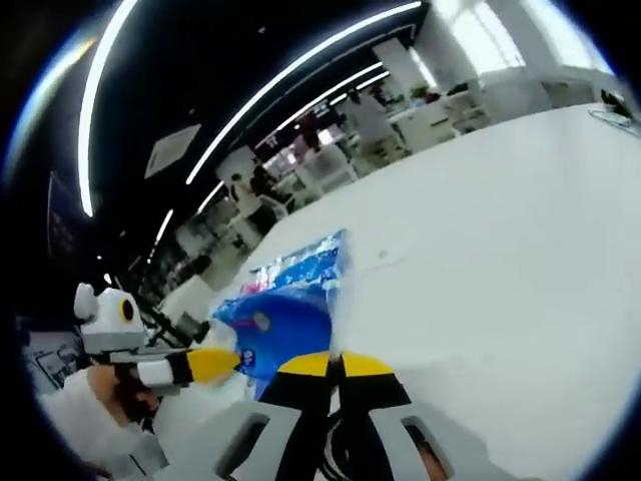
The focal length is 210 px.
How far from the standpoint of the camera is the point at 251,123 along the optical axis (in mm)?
4272

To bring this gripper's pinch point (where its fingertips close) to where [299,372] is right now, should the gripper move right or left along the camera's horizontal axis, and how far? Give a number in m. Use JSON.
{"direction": "left", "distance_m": 0.025}

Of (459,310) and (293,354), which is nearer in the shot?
(293,354)

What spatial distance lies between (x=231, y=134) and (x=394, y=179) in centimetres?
512.8

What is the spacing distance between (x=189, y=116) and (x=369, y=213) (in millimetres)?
3314

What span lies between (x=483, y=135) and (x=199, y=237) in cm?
548.8

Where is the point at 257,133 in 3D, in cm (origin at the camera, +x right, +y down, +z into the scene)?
(-182.5, -286.0, 442.6)

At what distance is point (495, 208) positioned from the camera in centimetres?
29.3

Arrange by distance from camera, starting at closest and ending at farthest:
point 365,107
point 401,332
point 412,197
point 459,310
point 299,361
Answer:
point 299,361, point 459,310, point 401,332, point 412,197, point 365,107

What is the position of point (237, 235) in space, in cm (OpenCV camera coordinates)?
(-218.8, -32.5, 458.1)

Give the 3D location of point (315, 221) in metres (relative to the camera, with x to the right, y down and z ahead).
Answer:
(-0.060, -0.105, 0.787)

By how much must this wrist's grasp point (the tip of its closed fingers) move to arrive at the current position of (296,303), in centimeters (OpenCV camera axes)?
(-3.4, -2.1, 0.7)

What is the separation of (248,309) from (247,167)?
5409 mm

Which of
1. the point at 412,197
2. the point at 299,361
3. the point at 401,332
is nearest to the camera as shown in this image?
the point at 299,361

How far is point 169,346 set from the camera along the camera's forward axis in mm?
1173

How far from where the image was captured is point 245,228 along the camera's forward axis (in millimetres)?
4087

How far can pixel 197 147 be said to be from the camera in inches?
133.18

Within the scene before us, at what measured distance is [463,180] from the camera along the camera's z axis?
0.42 meters

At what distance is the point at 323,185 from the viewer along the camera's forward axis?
96.09 inches

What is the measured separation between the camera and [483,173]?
15.22 inches

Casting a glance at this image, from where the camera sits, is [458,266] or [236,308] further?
[458,266]

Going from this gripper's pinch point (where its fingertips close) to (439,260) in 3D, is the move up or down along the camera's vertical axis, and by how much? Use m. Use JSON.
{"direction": "up", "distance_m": 0.040}

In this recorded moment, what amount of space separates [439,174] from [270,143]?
3413mm

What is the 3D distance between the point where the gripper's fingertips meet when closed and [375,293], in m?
0.21

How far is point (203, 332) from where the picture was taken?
1.957 ft

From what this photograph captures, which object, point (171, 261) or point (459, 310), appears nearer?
point (459, 310)

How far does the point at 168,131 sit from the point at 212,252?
3323 mm
